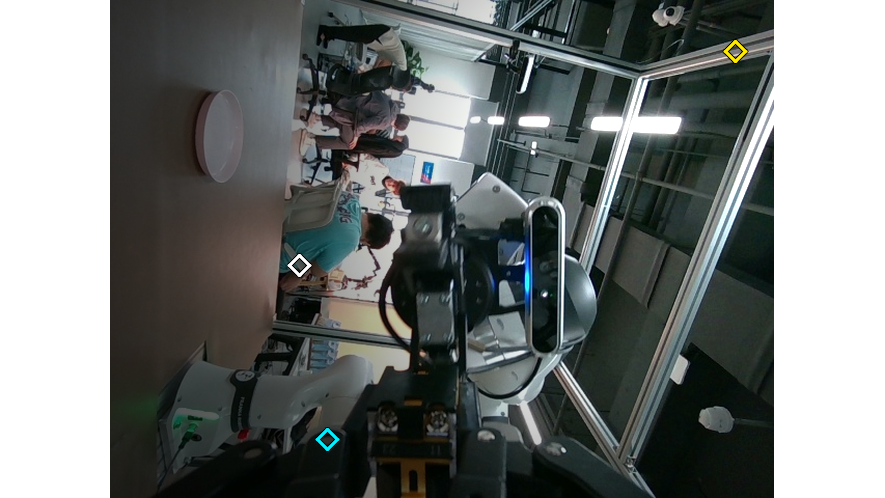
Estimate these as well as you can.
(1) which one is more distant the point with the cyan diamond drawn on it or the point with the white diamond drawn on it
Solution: point with the white diamond drawn on it
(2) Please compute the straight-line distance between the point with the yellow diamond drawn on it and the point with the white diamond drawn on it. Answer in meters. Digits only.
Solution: 1.923
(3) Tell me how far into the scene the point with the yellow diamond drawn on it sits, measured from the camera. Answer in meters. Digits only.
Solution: 0.991
